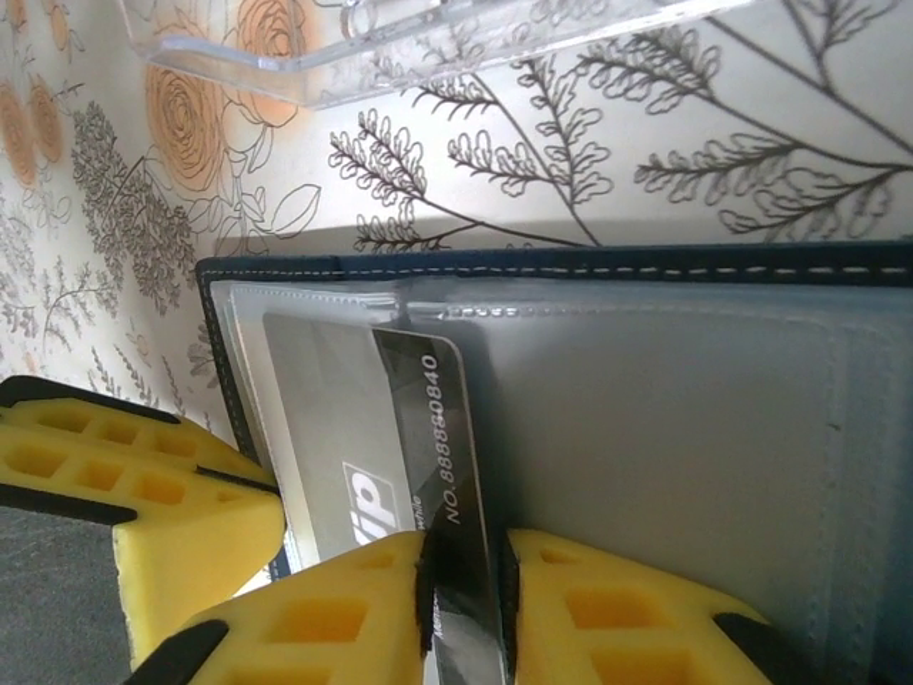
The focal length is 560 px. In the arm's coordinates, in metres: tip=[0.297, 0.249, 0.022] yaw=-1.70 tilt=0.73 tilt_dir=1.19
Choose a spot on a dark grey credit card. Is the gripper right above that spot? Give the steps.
Dark grey credit card: at (428, 415)
Going straight down, the gripper lands at: (467, 554)
Offset right in the picture ≈ -0.003 m
Offset up in the picture ≈ 0.026 m
Picture right, in the arm's axes = (cos(yaw), sin(yaw)) = (cos(-1.70), sin(-1.70)) = (-0.129, -0.992)
Picture up, in the arm's axes = (-sin(yaw), cos(yaw)) = (0.992, -0.129)
Move = offset right × picture right + offset up × picture up = -0.003 × (-0.129, -0.992) + 0.026 × (0.992, -0.129) = (0.026, 0.000) m
New position = tip + move = (0.297, 0.249) + (0.026, 0.000) = (0.323, 0.249) m
Length of the move = √(0.026² + 0.000²) = 0.026 m
Lined up (within 0.02 m)? 0.026 ≥ 0.02, so no
